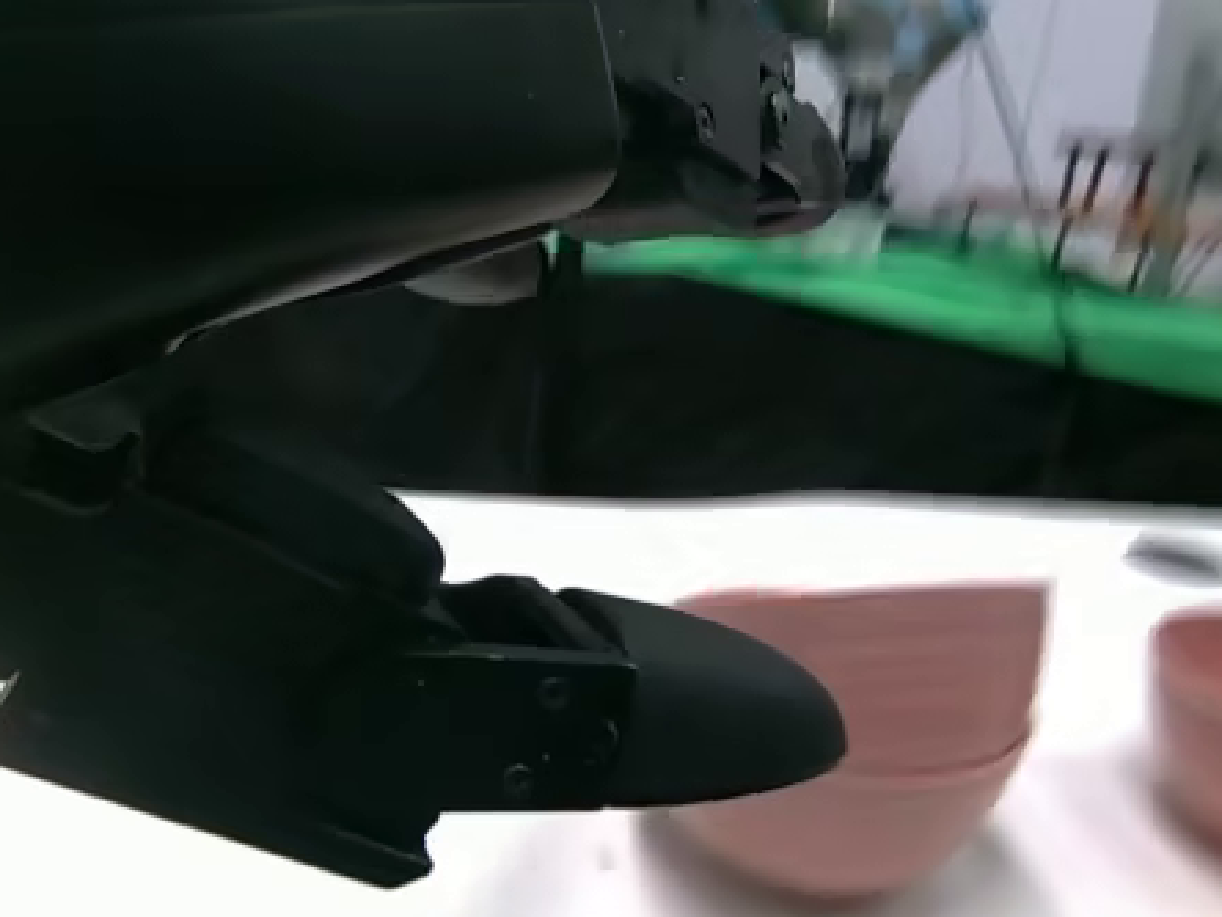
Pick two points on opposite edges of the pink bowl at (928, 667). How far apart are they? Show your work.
Actual size: about 4.7 cm
Opposite edges: (864, 592), (869, 773)
Size in the image = sqrt((869 - 864)^2 + (773 - 592)^2) = 181 px
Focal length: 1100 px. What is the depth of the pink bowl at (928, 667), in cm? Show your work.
Distance from the camera = focal length * actual size / size in the image = 1100 * 4.7 / 181 = 28.6 cm
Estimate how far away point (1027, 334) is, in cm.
100.3
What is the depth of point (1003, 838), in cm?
35.5
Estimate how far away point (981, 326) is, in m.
0.996
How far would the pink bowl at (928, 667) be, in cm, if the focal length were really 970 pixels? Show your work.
Distance from the camera = focal length * actual size / size in the image = 970 * 4.7 / 181 = 25.2 cm
